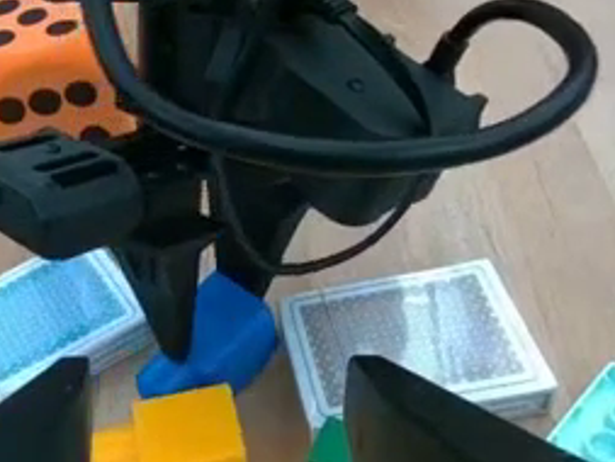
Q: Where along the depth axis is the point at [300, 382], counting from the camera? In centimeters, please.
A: About 30.9 cm.
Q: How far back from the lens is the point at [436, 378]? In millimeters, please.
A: Somewhere near 311 mm.
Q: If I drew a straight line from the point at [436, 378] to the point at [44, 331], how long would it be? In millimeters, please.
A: About 162 mm.
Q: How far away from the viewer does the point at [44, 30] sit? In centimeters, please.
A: Close to 38.4 cm.
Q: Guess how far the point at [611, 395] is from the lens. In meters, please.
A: Maybe 0.313 m.
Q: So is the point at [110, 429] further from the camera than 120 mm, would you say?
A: Yes.
